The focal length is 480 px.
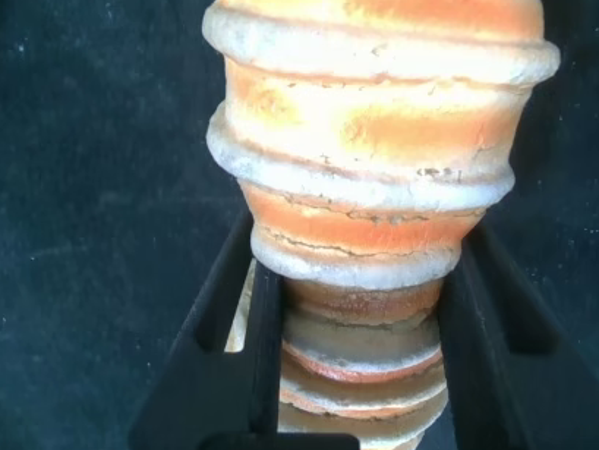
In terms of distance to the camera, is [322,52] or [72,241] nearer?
[322,52]

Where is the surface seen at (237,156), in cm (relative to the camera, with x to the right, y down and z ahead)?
(-1.1, -1.2, 8.6)

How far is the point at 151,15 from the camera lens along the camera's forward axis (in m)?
0.097

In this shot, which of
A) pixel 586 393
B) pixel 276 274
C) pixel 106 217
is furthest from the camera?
pixel 106 217

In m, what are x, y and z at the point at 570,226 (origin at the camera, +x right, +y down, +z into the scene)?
(0.066, 0.000, 0.112)

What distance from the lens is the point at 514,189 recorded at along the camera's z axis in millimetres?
109

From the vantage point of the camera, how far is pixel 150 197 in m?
0.121

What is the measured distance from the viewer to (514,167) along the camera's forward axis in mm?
106

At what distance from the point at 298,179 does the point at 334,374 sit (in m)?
0.044

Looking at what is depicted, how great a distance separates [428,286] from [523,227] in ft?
0.122

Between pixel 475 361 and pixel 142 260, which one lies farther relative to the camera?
pixel 142 260

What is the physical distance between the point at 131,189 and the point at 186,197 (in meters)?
0.014

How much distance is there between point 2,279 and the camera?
0.147 metres

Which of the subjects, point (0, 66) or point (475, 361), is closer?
point (475, 361)

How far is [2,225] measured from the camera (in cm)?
13.3

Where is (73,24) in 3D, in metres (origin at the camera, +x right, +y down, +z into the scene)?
(-0.047, -0.042, 0.100)

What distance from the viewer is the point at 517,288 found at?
8.3cm

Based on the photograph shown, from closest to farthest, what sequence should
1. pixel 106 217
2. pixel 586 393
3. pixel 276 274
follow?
pixel 586 393, pixel 276 274, pixel 106 217

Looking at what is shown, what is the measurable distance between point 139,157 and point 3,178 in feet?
0.125

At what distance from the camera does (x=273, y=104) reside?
7.9cm

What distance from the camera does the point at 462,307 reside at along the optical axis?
0.088 metres

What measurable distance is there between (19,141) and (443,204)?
10.0 cm

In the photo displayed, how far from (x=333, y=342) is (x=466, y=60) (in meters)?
0.059
